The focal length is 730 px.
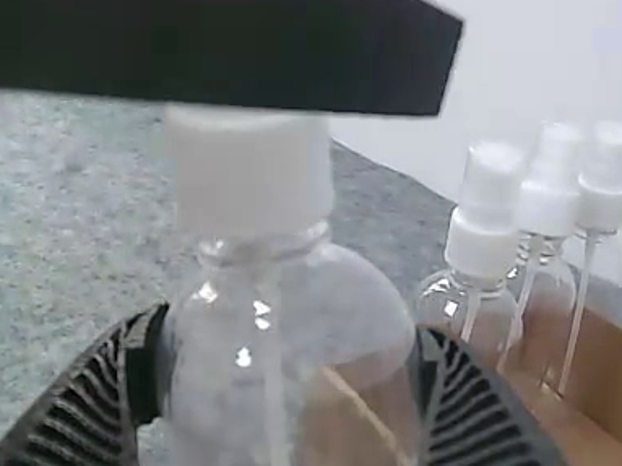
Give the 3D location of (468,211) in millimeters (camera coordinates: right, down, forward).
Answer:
(54, -7, 252)

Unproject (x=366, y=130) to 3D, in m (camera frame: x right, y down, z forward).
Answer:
(0.045, -0.083, 0.589)

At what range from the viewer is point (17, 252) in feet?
1.301

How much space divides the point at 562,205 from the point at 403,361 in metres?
0.188

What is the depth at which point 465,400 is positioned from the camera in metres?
0.101

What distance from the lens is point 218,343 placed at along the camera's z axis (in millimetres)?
107

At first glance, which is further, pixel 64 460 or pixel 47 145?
pixel 47 145

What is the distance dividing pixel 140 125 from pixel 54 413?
0.493 meters

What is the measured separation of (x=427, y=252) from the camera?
0.497 m

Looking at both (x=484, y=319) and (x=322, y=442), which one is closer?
(x=322, y=442)

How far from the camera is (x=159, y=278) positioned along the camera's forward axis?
1.327 feet

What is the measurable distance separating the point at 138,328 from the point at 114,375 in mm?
12

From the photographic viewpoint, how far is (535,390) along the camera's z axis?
360 mm

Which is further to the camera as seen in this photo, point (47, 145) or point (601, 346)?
point (47, 145)

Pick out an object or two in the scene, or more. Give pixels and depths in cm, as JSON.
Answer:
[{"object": "bottle", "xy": [281, 354], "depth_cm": 10.5}]

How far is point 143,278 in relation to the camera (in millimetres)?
401

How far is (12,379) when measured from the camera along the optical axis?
318mm

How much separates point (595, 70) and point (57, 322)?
1.118ft
